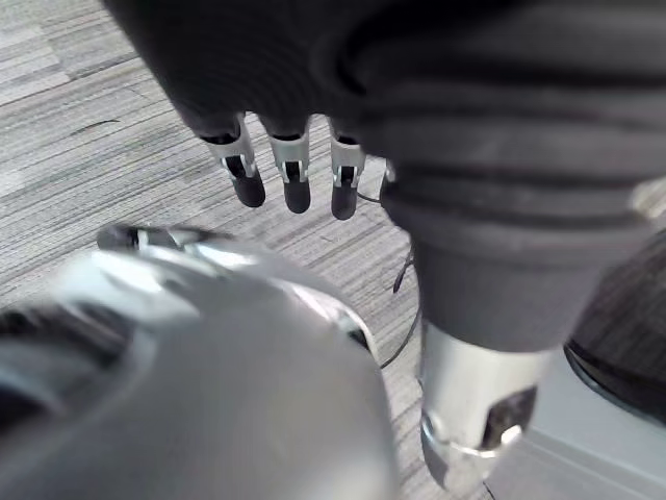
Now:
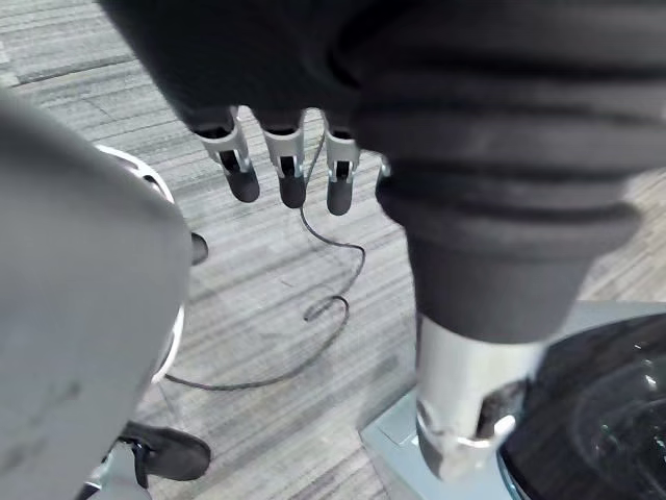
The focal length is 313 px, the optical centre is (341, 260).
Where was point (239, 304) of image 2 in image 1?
[285, 259]
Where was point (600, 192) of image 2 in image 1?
on the gripper
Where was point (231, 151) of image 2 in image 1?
on the gripper
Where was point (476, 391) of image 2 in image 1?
on the gripper
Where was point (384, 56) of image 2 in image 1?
on the gripper
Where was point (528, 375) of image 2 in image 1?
on the gripper
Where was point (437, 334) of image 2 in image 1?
on the gripper
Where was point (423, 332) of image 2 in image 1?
on the gripper
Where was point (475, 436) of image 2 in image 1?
on the gripper
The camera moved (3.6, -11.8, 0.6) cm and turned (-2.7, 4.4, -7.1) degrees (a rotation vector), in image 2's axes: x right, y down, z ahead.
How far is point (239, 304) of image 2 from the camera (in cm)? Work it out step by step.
Same point in image 1: (285, 259)
Lens distortion: small
Corrected for the turn = (285, 259) rotated by (2.7, -4.4, 7.1) degrees = (261, 236)
Parallax in y = 236 - 304 = -68 px
Pixels from centre = 236 - 260 = -24 px
Depth = (focal length * move down - pixels from centre * move ahead) / parallax = (313 * (-11.8) - (-24) * 0.6) / (-68) = (-3693.4 - (-14.4)) / (-68) = -3679 / (-68) = 54.1 cm
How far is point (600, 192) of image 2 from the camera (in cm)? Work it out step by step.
Same point in image 1: it moves with the camera, so can't triangulate
Depth by eye: about 5.0 cm
